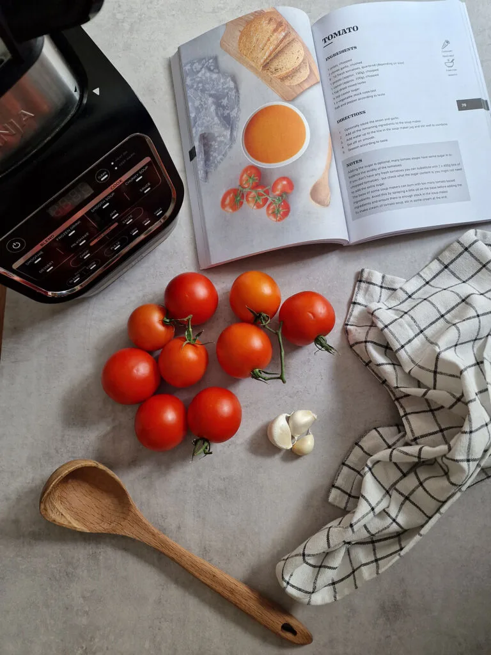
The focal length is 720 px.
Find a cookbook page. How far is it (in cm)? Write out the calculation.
Location: (257, 139)
Endpoints: (248, 15), (264, 251)
Span in pixels = √((264 − 248)² + (251 − 15)²) = 237 px
Real span ≈ 23.8 cm
Distance from the camera = focal length × real span ÷ span in pixels = 720 × 23.8 ÷ 237 = 72.3 cm
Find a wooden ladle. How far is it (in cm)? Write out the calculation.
Location: (121, 516)
Endpoints: (51, 474), (310, 639)
Span in pixels = √((310 − 51)² + (639 − 474)²) = 307 px
Real span ≈ 28.3 cm
Distance from the camera = focal length × real span ÷ span in pixels = 720 × 28.3 ÷ 307 = 66.4 cm
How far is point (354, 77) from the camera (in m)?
0.726
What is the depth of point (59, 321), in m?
0.718
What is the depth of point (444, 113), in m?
0.728
